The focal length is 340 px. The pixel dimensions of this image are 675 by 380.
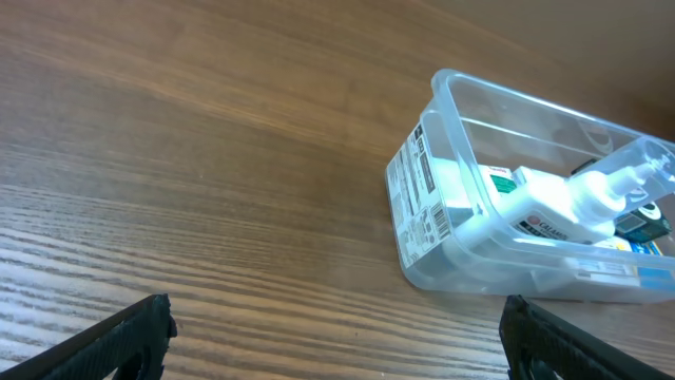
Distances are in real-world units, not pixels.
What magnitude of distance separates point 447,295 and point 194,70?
0.269m

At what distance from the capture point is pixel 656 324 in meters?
0.319

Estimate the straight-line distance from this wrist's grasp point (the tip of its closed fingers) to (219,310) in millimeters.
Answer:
118

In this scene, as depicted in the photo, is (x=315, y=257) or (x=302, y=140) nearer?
(x=315, y=257)

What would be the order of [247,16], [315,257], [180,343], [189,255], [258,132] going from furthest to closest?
1. [247,16]
2. [258,132]
3. [315,257]
4. [189,255]
5. [180,343]

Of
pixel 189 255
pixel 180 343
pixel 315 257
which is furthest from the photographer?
pixel 315 257

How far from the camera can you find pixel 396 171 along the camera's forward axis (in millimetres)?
259

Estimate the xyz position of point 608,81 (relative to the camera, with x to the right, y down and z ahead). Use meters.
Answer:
(0.520, -0.211, 0.655)

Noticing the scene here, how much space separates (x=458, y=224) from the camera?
0.183 metres

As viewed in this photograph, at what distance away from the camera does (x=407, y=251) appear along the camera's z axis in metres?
0.232

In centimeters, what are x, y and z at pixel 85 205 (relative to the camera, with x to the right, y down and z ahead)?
(-14.4, 0.8, 19.3)

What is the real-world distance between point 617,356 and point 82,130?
0.899 ft

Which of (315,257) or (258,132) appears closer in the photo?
(315,257)

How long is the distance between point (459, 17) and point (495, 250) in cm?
51.2

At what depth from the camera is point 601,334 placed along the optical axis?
286 mm

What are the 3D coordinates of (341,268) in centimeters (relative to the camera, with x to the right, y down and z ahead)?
(0.1, 5.2, 23.1)

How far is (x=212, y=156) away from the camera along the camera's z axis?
0.243 meters

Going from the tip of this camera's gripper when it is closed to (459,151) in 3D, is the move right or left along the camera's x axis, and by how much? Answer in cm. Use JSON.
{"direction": "right", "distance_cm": 6.4}

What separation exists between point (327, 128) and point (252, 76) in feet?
0.267

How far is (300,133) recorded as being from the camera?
0.286 m

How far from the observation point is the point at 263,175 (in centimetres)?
24.9

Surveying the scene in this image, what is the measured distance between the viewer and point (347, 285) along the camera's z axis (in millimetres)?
225

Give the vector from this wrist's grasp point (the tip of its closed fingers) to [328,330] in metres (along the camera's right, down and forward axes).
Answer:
(-0.005, 0.050, 0.109)

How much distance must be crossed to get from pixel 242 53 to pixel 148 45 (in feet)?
0.254

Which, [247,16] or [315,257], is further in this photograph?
[247,16]

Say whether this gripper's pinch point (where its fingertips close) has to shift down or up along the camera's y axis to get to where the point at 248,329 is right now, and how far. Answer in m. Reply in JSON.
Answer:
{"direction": "down", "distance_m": 0.043}

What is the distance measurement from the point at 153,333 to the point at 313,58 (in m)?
0.319
